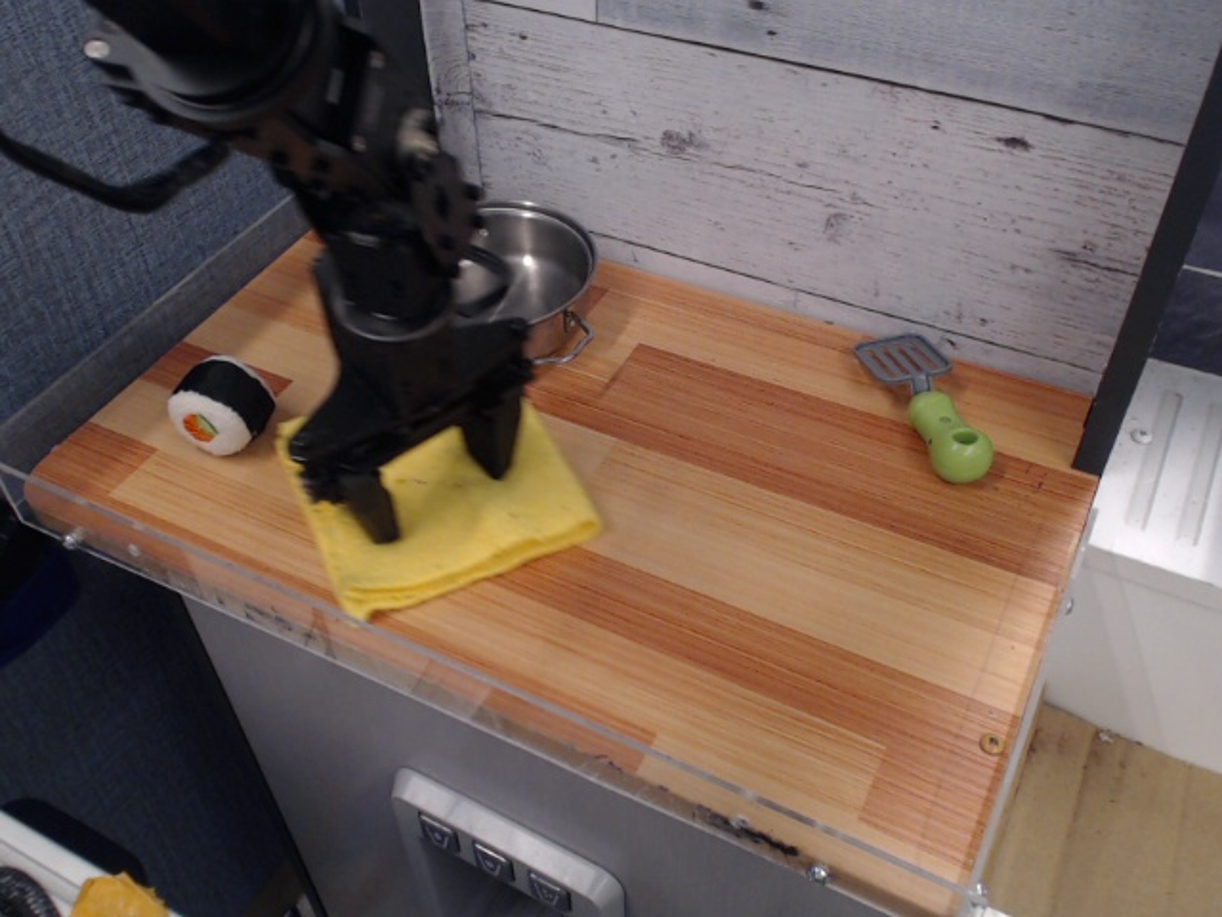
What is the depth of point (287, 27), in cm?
25.5
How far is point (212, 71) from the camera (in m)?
0.257
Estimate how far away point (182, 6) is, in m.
0.229
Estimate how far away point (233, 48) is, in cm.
24.8
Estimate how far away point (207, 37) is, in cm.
24.3
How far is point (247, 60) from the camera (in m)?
0.253
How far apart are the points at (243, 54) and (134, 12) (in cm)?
2.3
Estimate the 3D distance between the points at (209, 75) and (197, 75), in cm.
0.3
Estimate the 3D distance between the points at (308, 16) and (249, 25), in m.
0.016
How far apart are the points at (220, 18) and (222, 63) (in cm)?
2.6
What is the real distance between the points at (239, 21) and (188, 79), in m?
0.027
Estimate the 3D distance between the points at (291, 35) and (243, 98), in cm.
1.8
